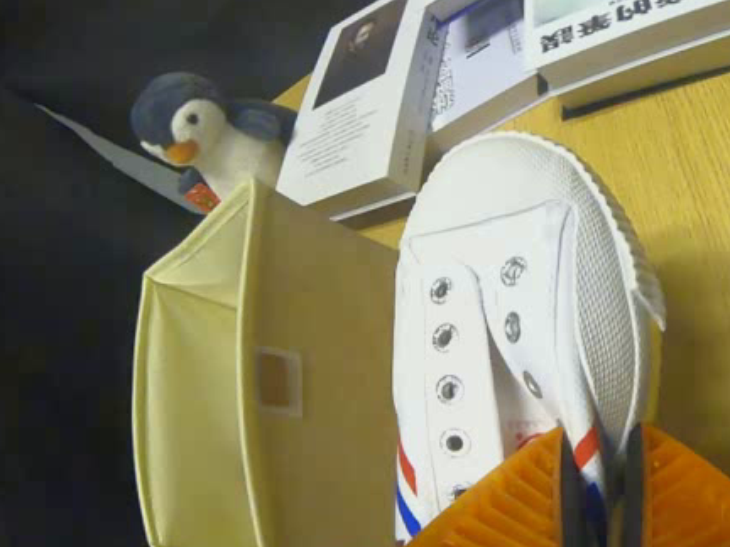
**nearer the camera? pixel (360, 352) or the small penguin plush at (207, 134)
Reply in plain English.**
Pixel (360, 352), it seems.

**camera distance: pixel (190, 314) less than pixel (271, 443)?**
no

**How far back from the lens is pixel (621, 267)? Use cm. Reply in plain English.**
Roughly 13.0 cm.

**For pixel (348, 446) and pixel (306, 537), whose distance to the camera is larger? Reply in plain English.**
Pixel (348, 446), I'd say.

